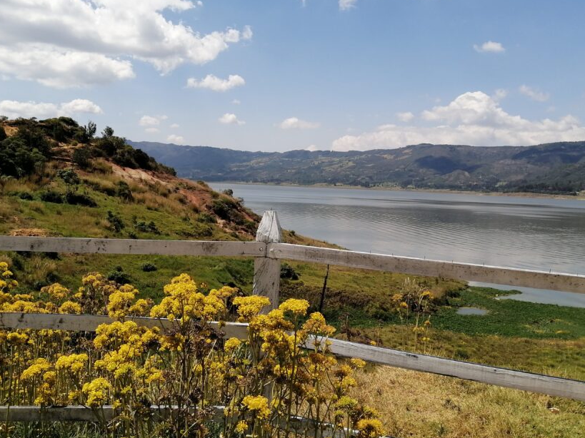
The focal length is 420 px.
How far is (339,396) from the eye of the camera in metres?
2.46

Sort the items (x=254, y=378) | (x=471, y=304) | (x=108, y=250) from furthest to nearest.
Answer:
(x=471, y=304) > (x=108, y=250) > (x=254, y=378)

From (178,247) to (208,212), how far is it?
88.0ft

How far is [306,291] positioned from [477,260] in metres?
24.4

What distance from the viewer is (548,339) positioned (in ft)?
53.6

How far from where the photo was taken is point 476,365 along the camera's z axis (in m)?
2.83

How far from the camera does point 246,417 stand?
2.97m

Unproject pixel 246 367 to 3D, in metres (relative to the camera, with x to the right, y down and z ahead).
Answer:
(-0.35, 1.13, 3.23)

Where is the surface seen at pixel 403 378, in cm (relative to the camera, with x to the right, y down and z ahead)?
(185, 267, 717)

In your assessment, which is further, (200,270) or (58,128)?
(58,128)

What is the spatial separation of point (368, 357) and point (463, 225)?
81.6m

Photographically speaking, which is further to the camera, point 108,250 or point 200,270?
point 200,270

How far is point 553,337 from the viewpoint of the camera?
17.9 m

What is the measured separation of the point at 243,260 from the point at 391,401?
16.7m

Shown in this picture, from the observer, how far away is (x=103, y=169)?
29093 mm

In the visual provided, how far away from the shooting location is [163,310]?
8.69ft

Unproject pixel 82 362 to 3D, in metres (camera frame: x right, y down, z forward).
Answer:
(-1.43, 0.98, 2.84)

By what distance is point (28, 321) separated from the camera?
335 cm

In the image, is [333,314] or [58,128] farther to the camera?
[58,128]

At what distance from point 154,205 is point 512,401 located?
75.5ft

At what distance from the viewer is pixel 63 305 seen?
4.14m

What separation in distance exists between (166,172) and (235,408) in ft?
127

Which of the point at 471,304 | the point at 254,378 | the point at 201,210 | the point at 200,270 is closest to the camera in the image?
the point at 254,378
